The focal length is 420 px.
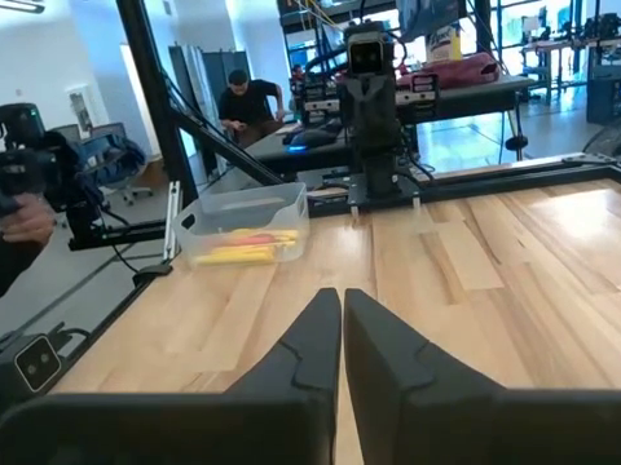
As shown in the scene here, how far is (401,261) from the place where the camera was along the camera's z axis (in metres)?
0.55

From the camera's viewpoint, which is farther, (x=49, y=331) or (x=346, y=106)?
(x=346, y=106)

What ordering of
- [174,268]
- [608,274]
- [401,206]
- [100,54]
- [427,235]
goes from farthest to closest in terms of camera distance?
[100,54], [401,206], [174,268], [427,235], [608,274]

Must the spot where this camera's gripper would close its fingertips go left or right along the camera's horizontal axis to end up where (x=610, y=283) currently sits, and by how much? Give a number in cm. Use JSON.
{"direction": "right", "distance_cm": 28.9}

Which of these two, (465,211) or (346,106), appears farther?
(465,211)

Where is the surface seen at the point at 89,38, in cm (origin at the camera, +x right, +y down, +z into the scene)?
(-234.5, -207.0, 439.4)

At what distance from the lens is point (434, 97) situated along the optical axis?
56.8 centimetres

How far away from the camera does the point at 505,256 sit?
50.7 centimetres

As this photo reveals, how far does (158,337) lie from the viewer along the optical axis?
0.47m

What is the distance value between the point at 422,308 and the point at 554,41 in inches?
187.73

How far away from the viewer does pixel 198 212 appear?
723 mm

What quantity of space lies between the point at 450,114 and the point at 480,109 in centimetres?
6.8

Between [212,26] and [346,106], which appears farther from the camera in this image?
[212,26]

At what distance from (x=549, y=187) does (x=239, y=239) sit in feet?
1.67

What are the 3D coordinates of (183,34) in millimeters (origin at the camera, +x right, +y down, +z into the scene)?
(-1468, -2286, 4793)

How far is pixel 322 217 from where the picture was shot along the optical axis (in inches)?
29.99

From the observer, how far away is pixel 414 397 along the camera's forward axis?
6.0cm

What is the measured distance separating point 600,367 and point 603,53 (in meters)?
4.88

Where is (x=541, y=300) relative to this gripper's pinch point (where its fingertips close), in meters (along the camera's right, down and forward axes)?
(0.217, 0.047, 0.302)

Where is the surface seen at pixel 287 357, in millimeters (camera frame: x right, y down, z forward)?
(-4, 20, 68)

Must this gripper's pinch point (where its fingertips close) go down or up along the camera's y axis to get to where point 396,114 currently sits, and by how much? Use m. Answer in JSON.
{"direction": "up", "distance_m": 0.185}

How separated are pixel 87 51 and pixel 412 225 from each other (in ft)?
16.10

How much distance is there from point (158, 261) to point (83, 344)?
0.24 metres

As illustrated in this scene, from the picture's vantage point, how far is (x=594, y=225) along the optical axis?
541 mm

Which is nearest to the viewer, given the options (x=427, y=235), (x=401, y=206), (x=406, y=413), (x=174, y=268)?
(x=406, y=413)

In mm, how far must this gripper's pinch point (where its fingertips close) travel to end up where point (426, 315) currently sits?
337

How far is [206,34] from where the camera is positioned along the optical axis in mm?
4810
